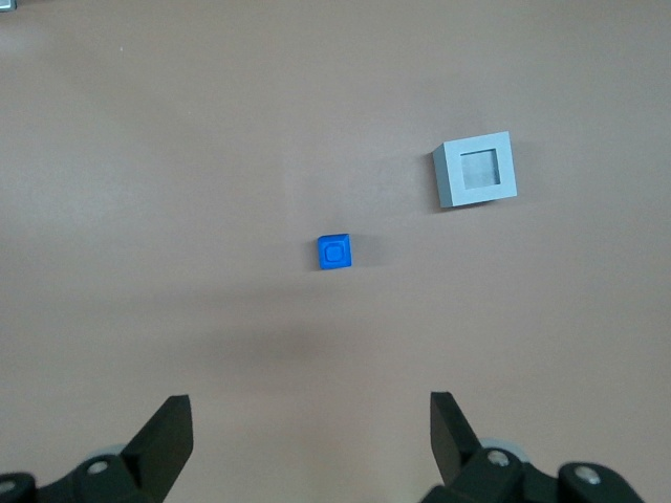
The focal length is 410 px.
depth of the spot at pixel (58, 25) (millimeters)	644
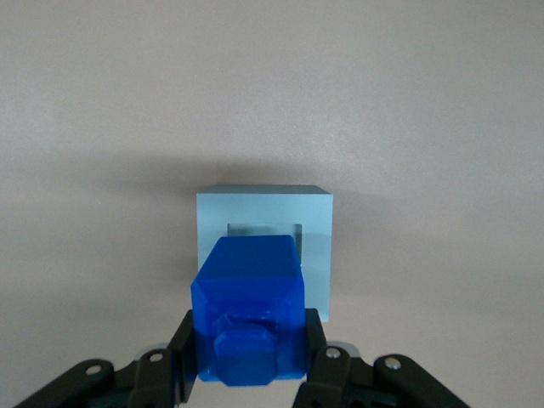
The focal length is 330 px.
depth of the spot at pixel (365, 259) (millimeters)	308
